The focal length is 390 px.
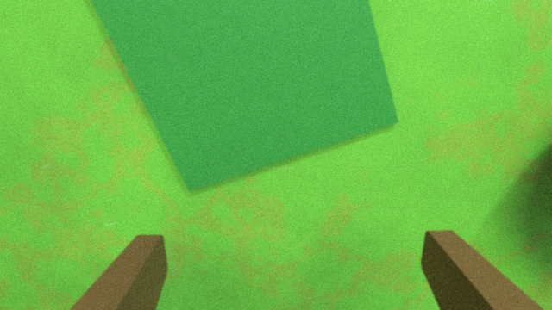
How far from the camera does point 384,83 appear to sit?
0.550ft

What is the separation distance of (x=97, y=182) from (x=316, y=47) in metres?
0.12

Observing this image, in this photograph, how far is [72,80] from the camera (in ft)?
0.56

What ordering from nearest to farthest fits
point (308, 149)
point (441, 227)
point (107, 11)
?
point (107, 11) < point (308, 149) < point (441, 227)

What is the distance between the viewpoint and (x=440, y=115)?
177 mm

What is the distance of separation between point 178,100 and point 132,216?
0.227 feet

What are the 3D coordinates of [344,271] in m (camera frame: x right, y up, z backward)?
(0.038, -0.064, -0.212)

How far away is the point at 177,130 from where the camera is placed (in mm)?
175

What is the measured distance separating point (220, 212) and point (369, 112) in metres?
0.09

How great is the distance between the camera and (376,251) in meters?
0.21

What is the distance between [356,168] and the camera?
187 mm

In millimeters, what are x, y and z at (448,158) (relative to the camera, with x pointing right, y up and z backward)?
(83, -2, -186)

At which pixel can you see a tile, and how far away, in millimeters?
(251, 77), 166 millimeters

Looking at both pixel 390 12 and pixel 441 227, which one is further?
pixel 441 227

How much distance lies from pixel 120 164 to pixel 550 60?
20.0 centimetres

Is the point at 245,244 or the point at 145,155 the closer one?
the point at 145,155

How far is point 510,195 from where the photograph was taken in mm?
194

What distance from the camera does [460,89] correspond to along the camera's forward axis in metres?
0.17
